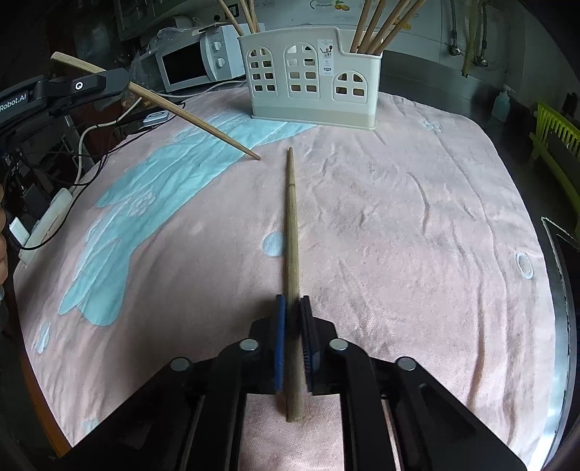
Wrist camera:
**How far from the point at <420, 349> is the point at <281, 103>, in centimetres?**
32.7

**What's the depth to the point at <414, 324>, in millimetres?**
112

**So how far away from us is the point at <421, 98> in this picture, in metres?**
0.677

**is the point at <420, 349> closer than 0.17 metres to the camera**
yep

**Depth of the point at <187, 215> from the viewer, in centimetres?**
18.8

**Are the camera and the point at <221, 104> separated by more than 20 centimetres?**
yep

